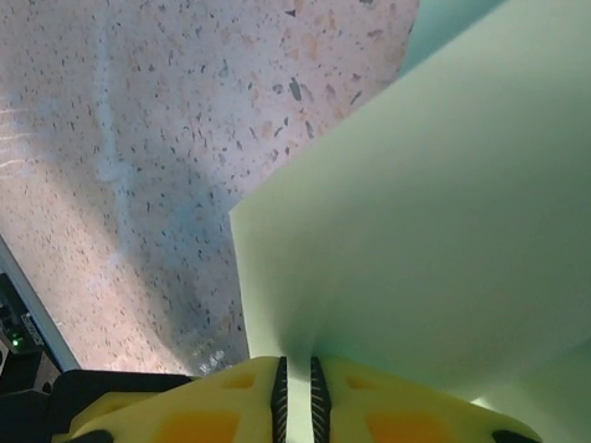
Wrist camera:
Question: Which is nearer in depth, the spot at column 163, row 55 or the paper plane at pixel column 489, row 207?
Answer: The paper plane at pixel column 489, row 207 is in front.

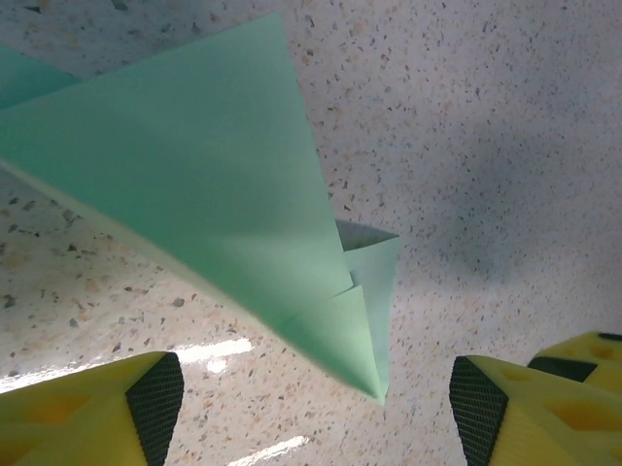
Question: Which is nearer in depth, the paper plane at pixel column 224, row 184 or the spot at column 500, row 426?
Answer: The spot at column 500, row 426 is in front.

